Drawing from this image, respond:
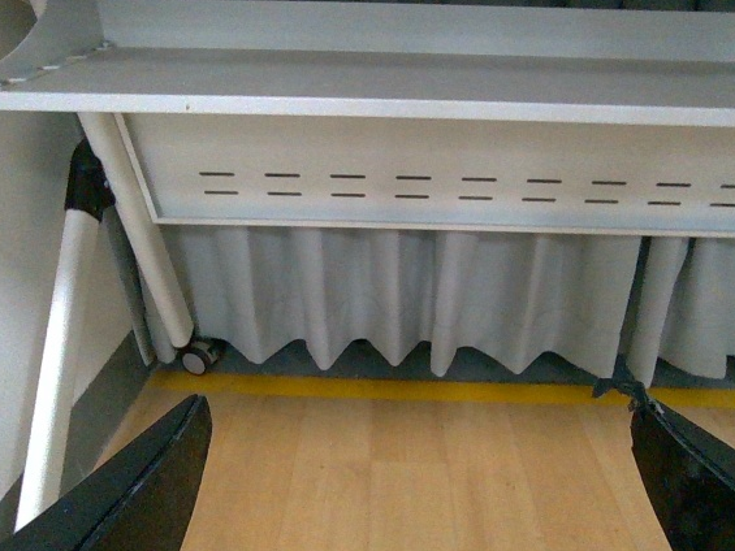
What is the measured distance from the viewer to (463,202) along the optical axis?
0.771 m

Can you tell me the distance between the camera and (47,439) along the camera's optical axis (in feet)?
1.867

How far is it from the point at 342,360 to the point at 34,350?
497 mm

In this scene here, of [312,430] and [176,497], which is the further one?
[312,430]

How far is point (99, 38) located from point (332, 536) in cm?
72.0

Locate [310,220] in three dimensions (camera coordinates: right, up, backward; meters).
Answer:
(-0.087, 0.083, -0.789)

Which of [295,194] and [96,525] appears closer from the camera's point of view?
[96,525]

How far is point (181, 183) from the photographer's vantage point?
0.746m

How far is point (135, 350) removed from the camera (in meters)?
0.888

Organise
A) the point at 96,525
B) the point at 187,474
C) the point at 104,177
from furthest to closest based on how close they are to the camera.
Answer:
the point at 104,177 → the point at 187,474 → the point at 96,525

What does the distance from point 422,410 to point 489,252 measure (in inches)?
11.06

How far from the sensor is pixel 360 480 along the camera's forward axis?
29.57 inches

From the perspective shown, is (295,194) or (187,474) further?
(295,194)

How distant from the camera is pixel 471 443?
0.806 m

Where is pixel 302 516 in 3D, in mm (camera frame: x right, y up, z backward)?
(-89, -331, -699)

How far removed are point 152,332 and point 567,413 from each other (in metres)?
0.728

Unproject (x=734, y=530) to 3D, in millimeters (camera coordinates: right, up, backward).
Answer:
(53, -37, -73)

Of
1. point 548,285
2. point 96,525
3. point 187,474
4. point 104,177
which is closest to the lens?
point 96,525

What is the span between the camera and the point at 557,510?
715 millimetres

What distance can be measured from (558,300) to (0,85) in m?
0.827

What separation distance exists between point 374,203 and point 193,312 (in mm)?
392

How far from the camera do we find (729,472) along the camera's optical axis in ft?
0.247

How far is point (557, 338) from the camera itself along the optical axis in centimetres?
93.1
